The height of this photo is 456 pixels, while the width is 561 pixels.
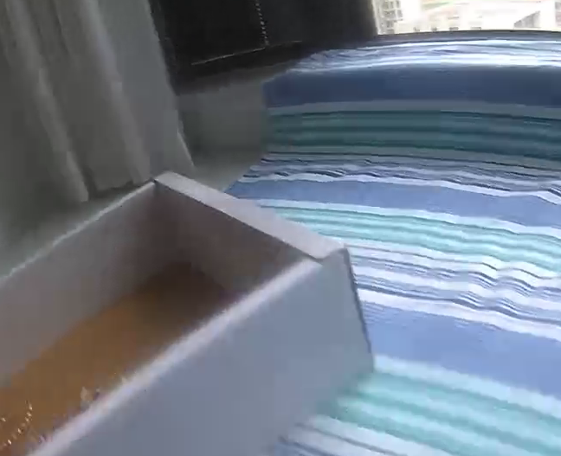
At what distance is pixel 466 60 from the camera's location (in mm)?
613

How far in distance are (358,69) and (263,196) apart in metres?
0.214

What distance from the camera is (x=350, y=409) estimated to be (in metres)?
0.334

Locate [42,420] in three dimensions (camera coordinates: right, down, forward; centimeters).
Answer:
(-22.3, 15.6, 42.7)

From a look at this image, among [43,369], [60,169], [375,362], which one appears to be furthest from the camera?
[60,169]

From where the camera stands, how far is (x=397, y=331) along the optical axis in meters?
0.388

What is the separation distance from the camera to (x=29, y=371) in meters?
0.504

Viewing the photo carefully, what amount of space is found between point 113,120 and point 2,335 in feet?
1.530

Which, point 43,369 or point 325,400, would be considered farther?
point 43,369

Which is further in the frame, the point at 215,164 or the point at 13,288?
the point at 215,164

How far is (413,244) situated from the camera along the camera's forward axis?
488 mm

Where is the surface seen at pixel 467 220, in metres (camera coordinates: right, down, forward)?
(0.182, -0.011, 0.503)

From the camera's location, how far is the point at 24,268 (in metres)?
0.501

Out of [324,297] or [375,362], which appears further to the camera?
[375,362]

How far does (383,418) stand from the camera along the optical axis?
317 millimetres

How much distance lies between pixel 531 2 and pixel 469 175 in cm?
30.9

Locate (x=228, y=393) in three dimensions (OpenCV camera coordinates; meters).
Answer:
(-0.032, 0.094, 0.300)

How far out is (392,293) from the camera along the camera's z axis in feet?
1.417

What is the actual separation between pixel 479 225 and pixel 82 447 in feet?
1.302

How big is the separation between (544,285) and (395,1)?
57.5cm

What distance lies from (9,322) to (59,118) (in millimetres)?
500

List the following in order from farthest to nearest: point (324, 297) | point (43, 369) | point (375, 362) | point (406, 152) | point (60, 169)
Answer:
point (60, 169)
point (406, 152)
point (43, 369)
point (375, 362)
point (324, 297)

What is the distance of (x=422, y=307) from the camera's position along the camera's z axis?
1.319 feet
